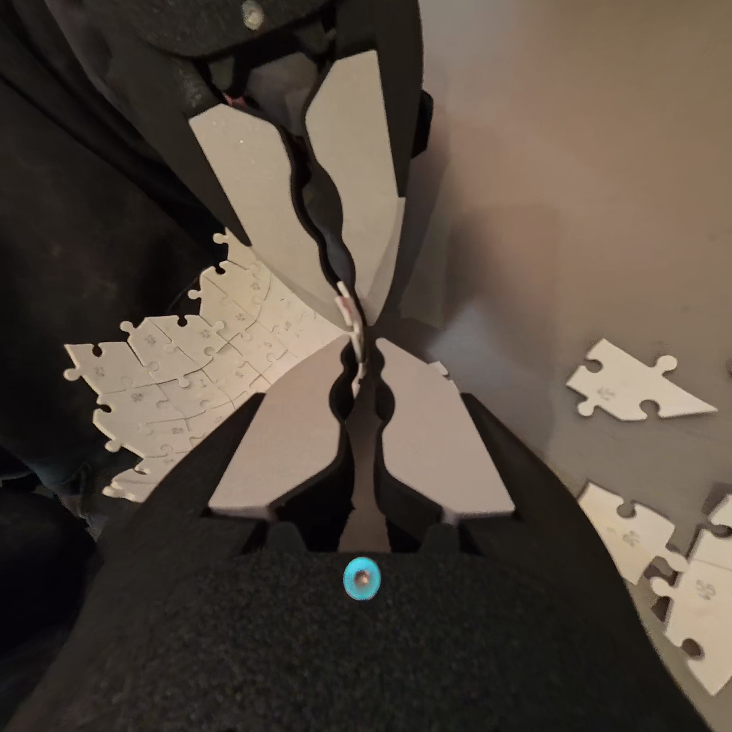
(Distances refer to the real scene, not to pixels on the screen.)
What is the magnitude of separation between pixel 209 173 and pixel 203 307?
3.64 inches

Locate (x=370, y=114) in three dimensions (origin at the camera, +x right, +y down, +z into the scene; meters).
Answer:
(0.002, -0.081, 0.099)

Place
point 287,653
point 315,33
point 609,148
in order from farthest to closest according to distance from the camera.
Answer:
point 609,148
point 315,33
point 287,653

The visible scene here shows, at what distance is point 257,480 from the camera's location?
68mm

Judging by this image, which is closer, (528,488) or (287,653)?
(287,653)

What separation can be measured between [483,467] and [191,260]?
35.8cm

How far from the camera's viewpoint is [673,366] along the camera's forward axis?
4.48 inches

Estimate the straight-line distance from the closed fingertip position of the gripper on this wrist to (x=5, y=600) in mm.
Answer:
334

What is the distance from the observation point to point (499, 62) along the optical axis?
162 mm

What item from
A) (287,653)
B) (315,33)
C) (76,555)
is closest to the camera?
(287,653)

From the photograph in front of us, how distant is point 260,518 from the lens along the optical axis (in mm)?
62

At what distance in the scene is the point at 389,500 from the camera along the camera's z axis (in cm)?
7.2

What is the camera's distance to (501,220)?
15.3cm

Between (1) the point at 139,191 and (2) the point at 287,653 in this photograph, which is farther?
(1) the point at 139,191

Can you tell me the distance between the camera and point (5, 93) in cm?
21.5

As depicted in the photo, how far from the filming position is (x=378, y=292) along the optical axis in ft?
0.433

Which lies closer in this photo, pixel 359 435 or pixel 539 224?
pixel 539 224

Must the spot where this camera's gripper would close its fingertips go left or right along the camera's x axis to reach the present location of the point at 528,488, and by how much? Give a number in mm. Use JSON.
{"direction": "right", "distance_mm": 37}

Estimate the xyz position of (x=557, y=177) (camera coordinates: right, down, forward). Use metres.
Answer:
(0.089, -0.088, 0.143)

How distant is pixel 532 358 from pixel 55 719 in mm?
160

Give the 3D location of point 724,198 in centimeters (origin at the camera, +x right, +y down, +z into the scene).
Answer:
(13.4, -6.2, 11.5)

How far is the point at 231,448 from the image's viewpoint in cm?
7.5

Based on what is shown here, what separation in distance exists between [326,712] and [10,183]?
36.7 cm

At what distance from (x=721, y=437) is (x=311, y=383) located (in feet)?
0.473

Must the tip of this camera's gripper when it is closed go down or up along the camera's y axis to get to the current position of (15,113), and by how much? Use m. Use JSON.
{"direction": "up", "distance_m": 0.172}

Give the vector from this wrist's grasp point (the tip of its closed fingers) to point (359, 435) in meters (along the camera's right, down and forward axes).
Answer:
(-0.003, 0.051, 0.033)

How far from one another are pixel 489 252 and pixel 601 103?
0.251 ft
